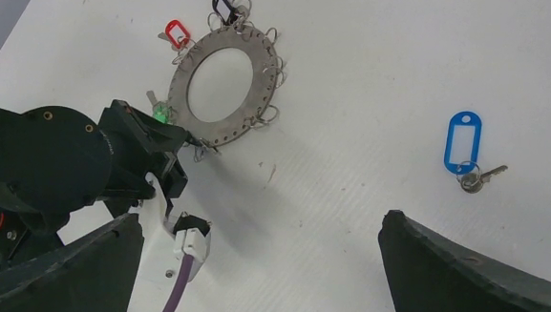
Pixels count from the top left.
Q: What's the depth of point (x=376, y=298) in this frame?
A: Depth: 0.309 meters.
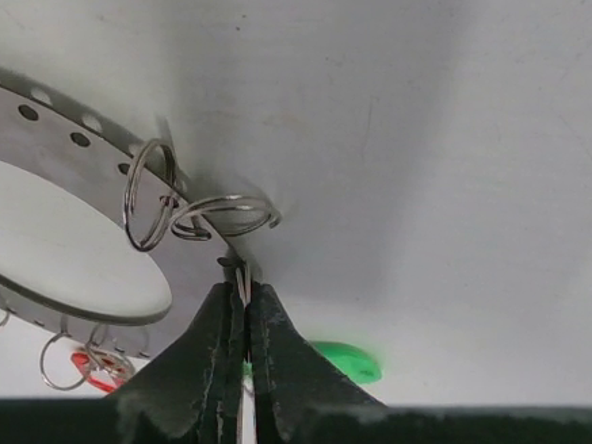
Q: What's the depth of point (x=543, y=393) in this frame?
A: Depth: 0.162 meters.
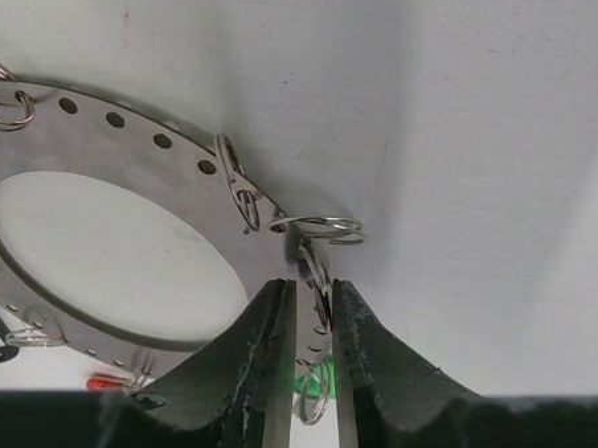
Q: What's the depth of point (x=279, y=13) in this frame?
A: Depth: 0.105 meters.
